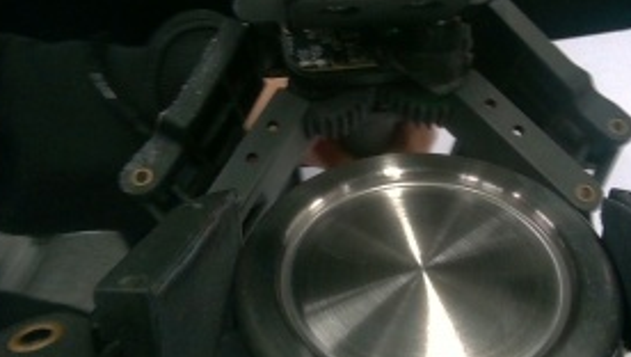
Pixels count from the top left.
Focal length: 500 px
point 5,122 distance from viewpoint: 32 cm.
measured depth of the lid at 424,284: 8 cm.
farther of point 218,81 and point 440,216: Point 218,81.
